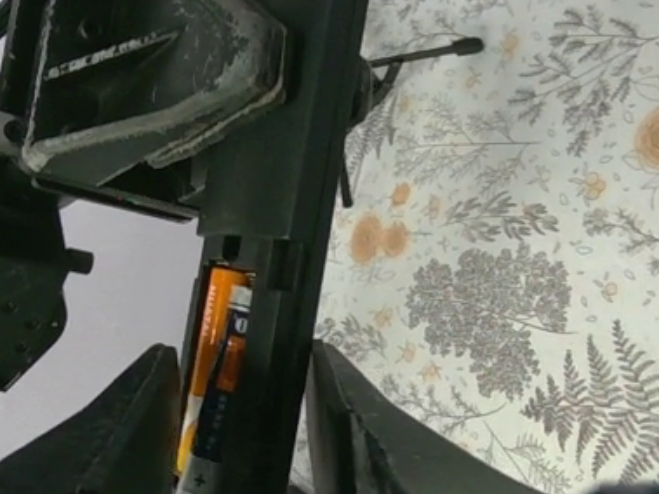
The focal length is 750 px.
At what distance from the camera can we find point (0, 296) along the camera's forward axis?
301mm

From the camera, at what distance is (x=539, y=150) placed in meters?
0.531

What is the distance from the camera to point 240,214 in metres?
0.146

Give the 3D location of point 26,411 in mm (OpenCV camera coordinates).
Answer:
(-322, 175, 766)

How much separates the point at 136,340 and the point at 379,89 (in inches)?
15.00

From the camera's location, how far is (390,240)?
0.650 m

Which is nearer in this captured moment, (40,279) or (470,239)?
(40,279)

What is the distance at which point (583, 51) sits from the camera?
20.37 inches

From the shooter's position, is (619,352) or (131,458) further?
(619,352)

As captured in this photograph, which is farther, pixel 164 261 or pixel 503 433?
pixel 164 261

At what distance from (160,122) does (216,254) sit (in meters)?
0.030

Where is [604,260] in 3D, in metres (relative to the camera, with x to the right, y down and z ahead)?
(0.164, 0.008, 0.475)

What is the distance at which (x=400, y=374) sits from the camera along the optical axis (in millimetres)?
608

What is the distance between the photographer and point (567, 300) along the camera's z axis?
492mm

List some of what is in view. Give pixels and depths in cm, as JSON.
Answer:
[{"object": "remote", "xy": [319, 49], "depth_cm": 13.8}]

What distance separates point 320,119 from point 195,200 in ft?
0.252

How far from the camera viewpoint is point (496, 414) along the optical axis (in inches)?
20.54

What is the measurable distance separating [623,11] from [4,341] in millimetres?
419
